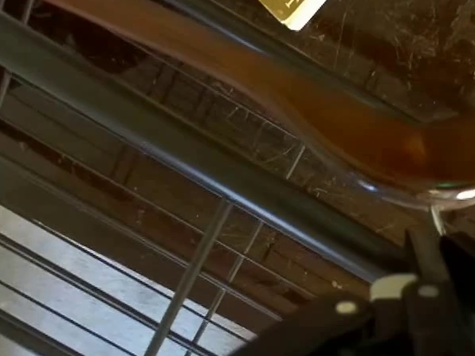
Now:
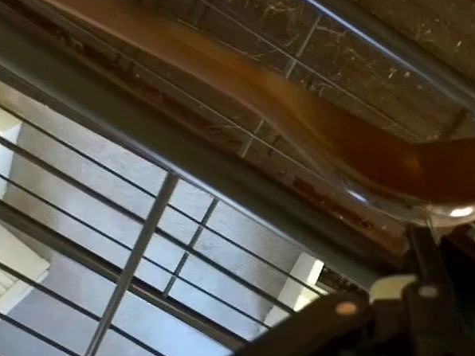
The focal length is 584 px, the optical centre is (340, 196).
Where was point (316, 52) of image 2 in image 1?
[312, 160]
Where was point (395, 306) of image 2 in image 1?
on the gripper
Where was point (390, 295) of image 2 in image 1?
on the gripper
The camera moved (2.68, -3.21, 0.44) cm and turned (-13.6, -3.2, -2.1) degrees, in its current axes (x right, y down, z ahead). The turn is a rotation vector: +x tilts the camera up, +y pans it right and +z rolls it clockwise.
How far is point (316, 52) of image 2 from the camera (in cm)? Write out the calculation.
In image 1: (312, 160)
Lens distortion: small
Corrected for the turn = (312, 160) rotated by (13.6, 3.2, 2.1) degrees = (348, 16)
Disparity in y = 16 - 52 = -36 px
Pixels from centre = 16 - 196 = -180 px
Depth = (focal length × move down - pixels from centre × move ahead) / disparity = (584 × (-3.21) - (-180) × 0.44) / (-36) = (-1874.64 - (-79.2)) / (-36) = -1795.44 / (-36) = 49.9 cm
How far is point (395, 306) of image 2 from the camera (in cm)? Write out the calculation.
In image 1: it moves with the camera, so can't triangulate
Depth ≈ 13.0 cm
